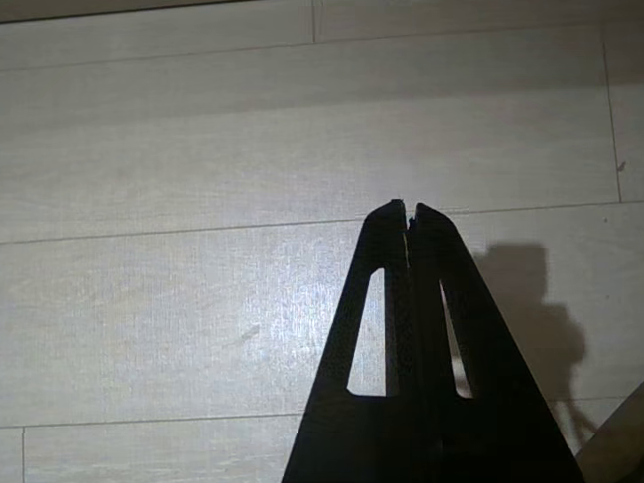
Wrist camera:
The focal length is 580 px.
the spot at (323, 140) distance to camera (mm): 631
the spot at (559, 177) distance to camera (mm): 598
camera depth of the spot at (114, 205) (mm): 653
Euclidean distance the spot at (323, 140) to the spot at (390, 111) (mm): 80
